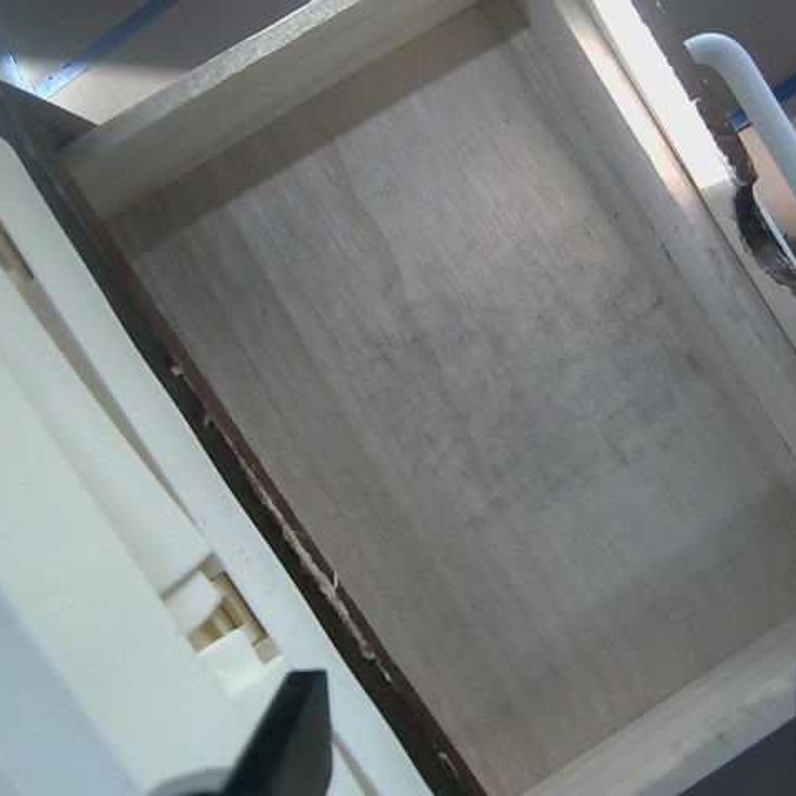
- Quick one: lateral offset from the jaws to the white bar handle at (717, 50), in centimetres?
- 6.9 centimetres right, approximately.
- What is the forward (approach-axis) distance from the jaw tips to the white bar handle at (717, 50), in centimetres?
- It's 15.3 centimetres.
